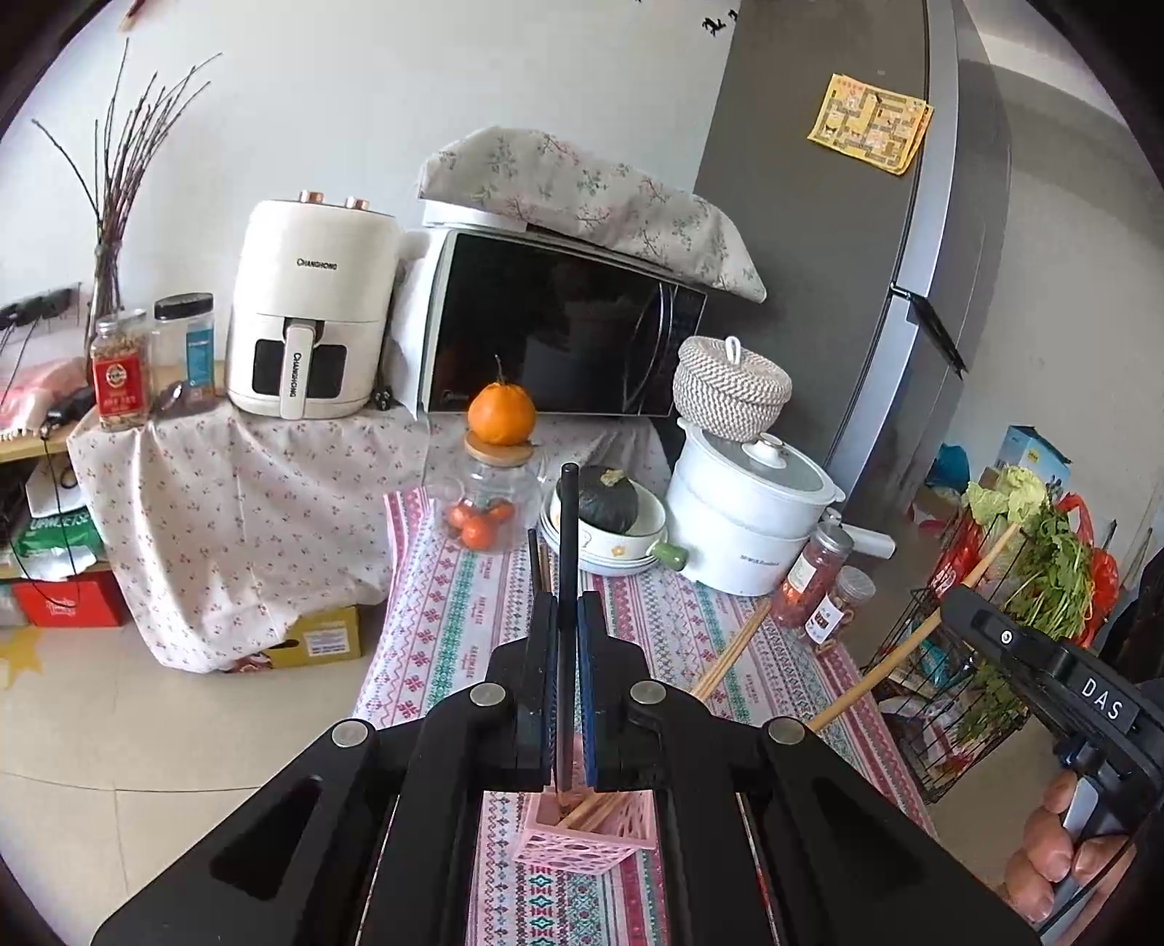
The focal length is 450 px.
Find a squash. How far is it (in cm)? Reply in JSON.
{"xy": [503, 415], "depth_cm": 49.4}
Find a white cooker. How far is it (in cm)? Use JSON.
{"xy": [746, 507], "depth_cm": 51.1}
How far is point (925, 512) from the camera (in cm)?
211.9
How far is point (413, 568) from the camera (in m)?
0.495
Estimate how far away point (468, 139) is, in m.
0.363
